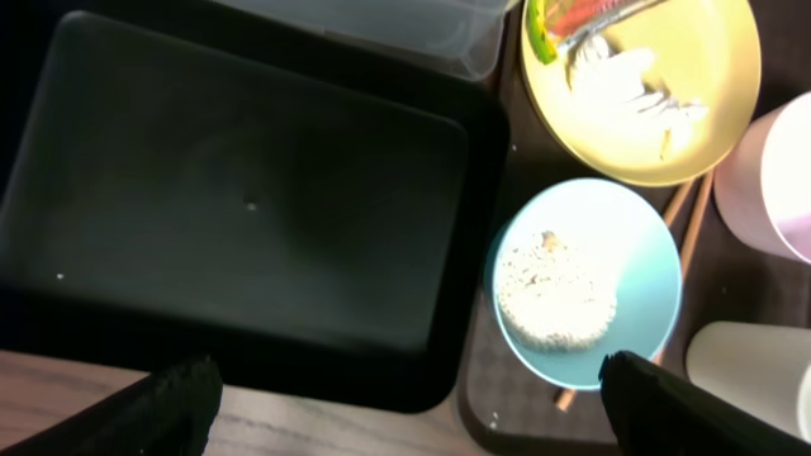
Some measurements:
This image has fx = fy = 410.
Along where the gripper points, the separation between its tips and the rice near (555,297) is 159 millimetres.
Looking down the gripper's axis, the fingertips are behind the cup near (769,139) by 192 millimetres.
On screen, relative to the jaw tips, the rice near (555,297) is higher.
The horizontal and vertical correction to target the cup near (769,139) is 234 millimetres right and 8 millimetres up.
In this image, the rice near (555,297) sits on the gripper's right.
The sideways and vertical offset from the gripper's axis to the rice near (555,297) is 100 millimetres right and 92 millimetres down.
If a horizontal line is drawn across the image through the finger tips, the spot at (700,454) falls below it.
